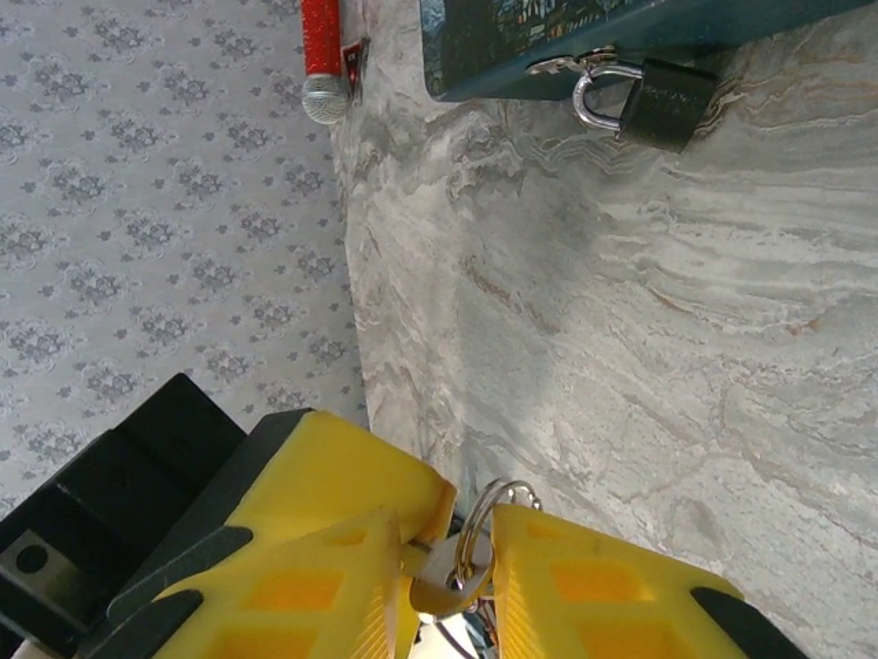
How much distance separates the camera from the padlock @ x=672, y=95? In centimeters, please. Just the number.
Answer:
20.5
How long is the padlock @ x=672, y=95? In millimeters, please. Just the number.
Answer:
50
